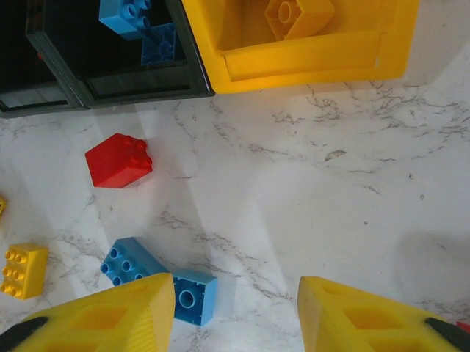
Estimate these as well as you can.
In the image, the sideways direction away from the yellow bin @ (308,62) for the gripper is left.
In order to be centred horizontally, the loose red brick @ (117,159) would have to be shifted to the right.
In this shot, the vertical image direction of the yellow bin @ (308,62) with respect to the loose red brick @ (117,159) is up.
